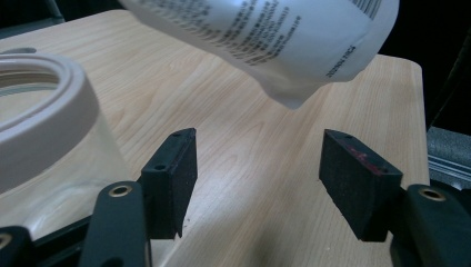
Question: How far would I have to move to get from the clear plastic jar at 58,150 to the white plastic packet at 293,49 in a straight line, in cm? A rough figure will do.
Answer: roughly 11 centimeters

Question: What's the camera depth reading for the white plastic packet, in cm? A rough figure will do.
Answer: roughly 12 centimeters

